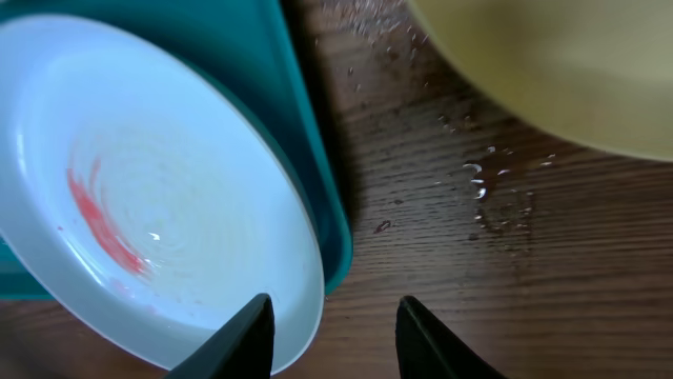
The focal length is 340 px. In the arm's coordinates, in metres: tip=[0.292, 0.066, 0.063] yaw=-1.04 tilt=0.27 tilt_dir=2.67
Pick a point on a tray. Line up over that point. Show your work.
Tray: at (313, 158)
Spot straight below the gripper: (370, 184)
Error right in the picture ≈ -0.023 m
Error up in the picture ≈ 0.014 m
Picture right, in the arm's axes = (cos(yaw), sin(yaw)) = (cos(-1.04), sin(-1.04)) = (0.506, -0.862)
Picture up, in the arm's axes = (-sin(yaw), cos(yaw)) = (0.862, 0.506)
Move = error right · picture right + error up · picture up = -0.023 · (0.506, -0.862) + 0.014 · (0.862, 0.506) = (0.000, 0.027) m
Target = tip + move = (0.292, 0.066) + (0.000, 0.027) = (0.292, 0.093) m
Length of the move = √(0.000² + 0.027²) = 0.027 m
Lined up before the move (within 0.02 m)? 0.027 ≥ 0.02, so no
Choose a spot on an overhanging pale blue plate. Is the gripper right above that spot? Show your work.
Overhanging pale blue plate: at (138, 180)
Spot straight below the gripper: (370, 184)
Error right in the picture ≈ -0.115 m
Error up in the picture ≈ -0.009 m
Picture right, in the arm's axes = (cos(yaw), sin(yaw)) = (cos(-1.04), sin(-1.04)) = (0.506, -0.862)
Picture up, in the arm's axes = (-sin(yaw), cos(yaw)) = (0.862, 0.506)
Move = error right · picture right + error up · picture up = -0.115 · (0.506, -0.862) + (-0.009) · (0.862, 0.506) = (-0.066, 0.095) m
Target = tip + move = (0.292, 0.066) + (-0.066, 0.095) = (0.226, 0.161) m
Length of the move = √((-0.066)² + 0.095²) = 0.116 m
Lined up (within 0.02 m)? 0.116 ≥ 0.02, so no
